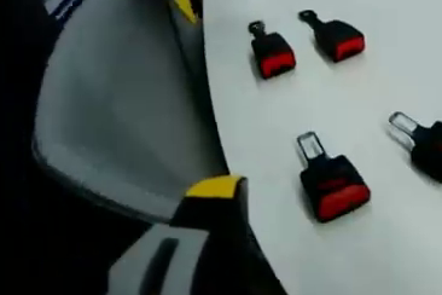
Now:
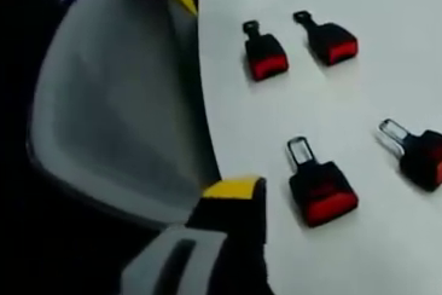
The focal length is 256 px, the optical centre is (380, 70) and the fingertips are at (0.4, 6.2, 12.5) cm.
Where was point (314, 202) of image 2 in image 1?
[325, 196]
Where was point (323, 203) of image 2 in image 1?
[334, 197]
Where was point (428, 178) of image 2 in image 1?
[440, 169]
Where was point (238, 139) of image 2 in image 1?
[247, 136]
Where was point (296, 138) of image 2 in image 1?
[306, 133]
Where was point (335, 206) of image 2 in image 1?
[346, 199]
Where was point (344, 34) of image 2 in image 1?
[351, 30]
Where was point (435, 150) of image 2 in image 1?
out of view
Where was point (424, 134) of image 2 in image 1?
[434, 126]
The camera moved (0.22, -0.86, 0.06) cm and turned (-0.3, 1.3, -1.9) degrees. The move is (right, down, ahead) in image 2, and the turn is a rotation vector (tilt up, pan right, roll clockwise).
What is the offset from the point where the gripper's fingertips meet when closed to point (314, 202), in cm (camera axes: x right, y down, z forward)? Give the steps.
Match in image 1: (325, 196)
Lens distortion: too large to triangulate
Depth ≈ 17.8 cm
Right of the camera ≈ -5.2 cm
Down from the camera ≈ 10.4 cm
Offset = (right, down, depth) − fingertips = (-5.2, 10.4, 17.8) − (0.4, 6.2, 12.5) = (-5.6, 4.2, 5.3) cm
Between the fingers? no
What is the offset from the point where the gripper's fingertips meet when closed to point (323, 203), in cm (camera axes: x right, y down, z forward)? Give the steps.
Match in image 1: (334, 197)
Lens distortion: too large to triangulate
Depth ≈ 18.0 cm
Right of the camera ≈ -4.6 cm
Down from the camera ≈ 10.6 cm
Offset = (right, down, depth) − fingertips = (-4.6, 10.6, 18.0) − (0.4, 6.2, 12.5) = (-5.0, 4.4, 5.5) cm
Between the fingers? no
